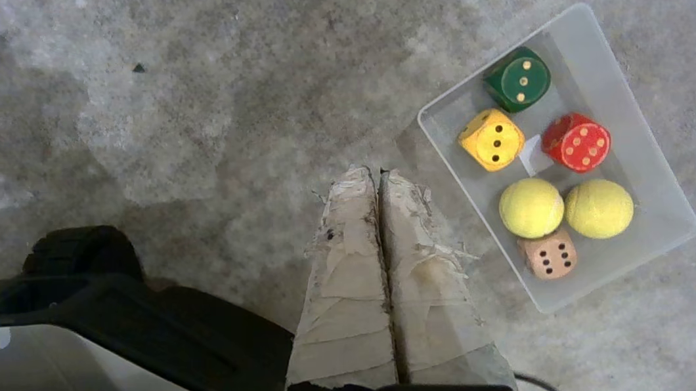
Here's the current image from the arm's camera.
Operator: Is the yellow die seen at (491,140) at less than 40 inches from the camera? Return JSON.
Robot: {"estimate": true}
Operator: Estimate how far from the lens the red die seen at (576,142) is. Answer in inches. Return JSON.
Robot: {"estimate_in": 16.9}
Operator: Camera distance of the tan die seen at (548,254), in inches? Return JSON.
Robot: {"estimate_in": 18.1}
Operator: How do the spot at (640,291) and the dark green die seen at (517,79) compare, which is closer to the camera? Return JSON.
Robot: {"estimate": "dark green die seen at (517,79)"}
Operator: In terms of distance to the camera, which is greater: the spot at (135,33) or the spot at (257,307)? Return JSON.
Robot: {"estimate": "spot at (257,307)"}
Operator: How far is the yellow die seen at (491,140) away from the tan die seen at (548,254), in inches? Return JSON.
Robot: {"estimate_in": 5.8}
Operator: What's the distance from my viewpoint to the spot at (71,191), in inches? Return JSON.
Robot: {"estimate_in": 19.9}
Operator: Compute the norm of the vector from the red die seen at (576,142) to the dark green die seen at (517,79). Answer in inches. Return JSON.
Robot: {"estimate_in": 3.6}
